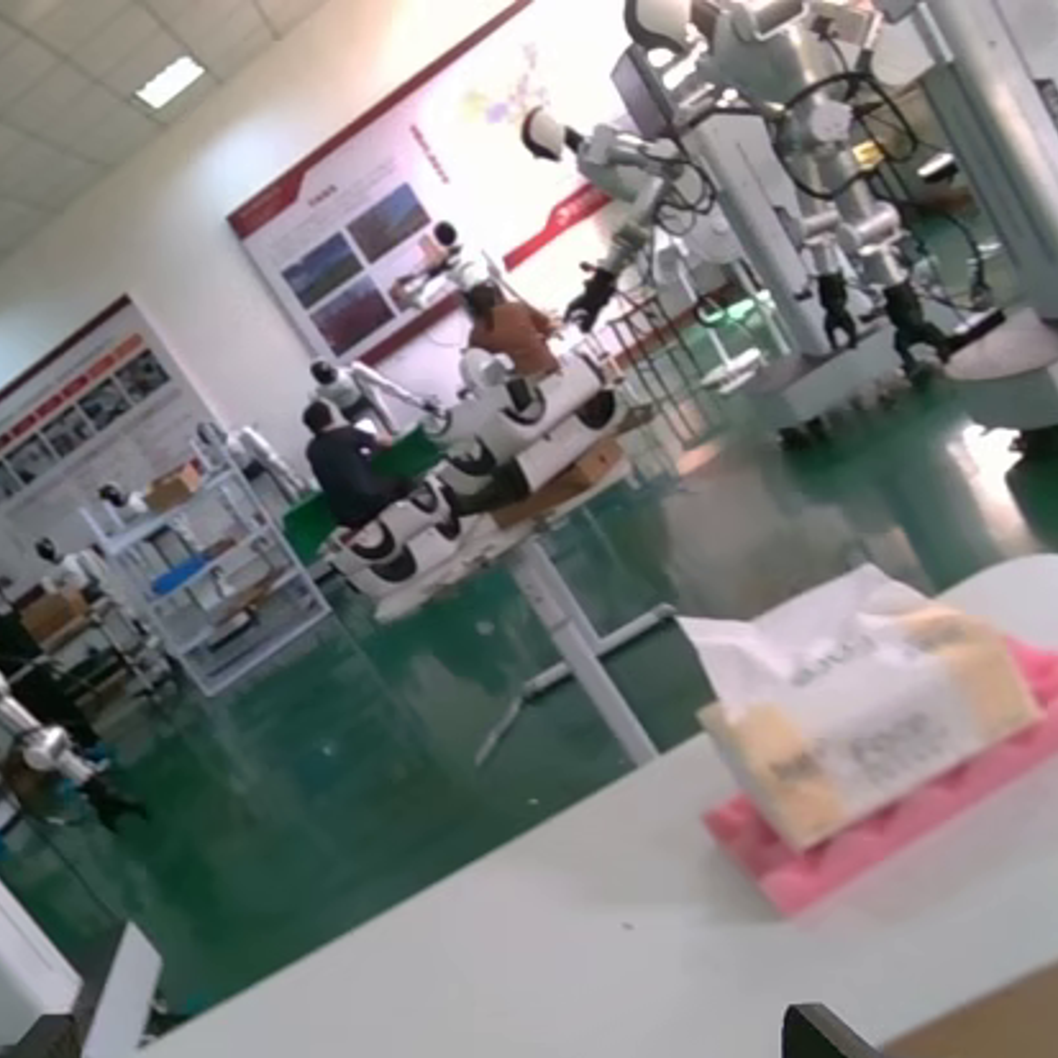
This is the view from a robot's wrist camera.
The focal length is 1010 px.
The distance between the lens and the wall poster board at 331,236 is 253.0 inches.
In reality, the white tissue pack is 6.2 inches wide.
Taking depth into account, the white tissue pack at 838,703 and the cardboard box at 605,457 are 57.5 inches apart.
